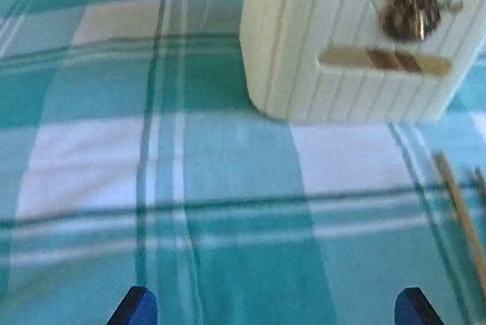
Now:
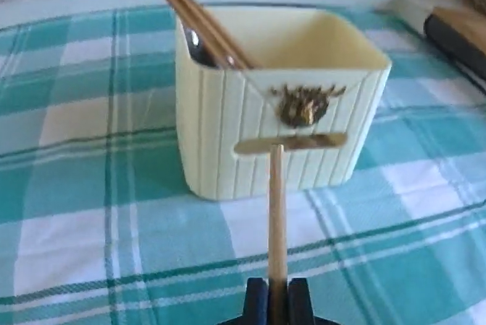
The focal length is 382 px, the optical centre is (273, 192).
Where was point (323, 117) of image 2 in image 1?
[432, 35]
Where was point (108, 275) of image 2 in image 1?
[140, 201]
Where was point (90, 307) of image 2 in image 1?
[111, 241]
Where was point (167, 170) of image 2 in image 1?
[225, 80]
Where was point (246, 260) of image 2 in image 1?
[318, 198]
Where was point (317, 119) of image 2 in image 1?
[426, 35]
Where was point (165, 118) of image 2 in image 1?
[226, 24]
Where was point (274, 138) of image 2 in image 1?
[369, 51]
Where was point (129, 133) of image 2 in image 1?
[183, 36]
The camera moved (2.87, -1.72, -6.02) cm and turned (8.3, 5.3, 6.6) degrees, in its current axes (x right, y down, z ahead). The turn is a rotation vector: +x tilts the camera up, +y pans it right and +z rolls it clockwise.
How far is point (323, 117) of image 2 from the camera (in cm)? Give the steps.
In image 1: (432, 35)
Lens distortion: too large to triangulate
Depth ~ 28.6 cm
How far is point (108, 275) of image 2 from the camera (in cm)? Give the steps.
In image 1: (140, 201)
Lens distortion: too large to triangulate
Depth ~ 25.8 cm
